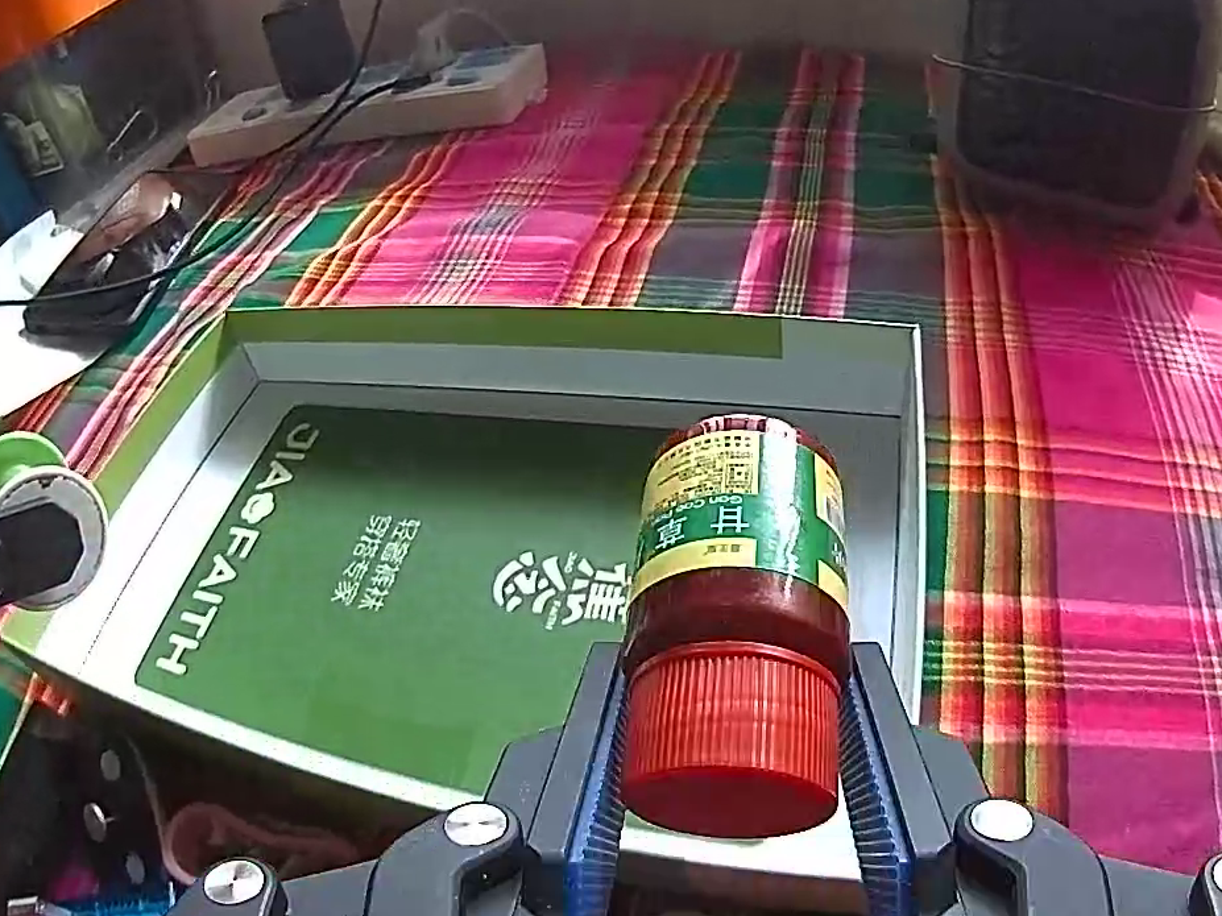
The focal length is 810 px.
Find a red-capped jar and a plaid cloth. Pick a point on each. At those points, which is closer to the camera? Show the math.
Red-capped jar: at (738, 596), depth ≈ 10.1 cm
Plaid cloth: at (1193, 504), depth ≈ 21.7 cm
Comparison: 10.1 < 21.7
Closer to the camera: red-capped jar
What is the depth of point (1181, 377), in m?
0.25
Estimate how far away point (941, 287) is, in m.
0.29
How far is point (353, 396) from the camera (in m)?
0.27
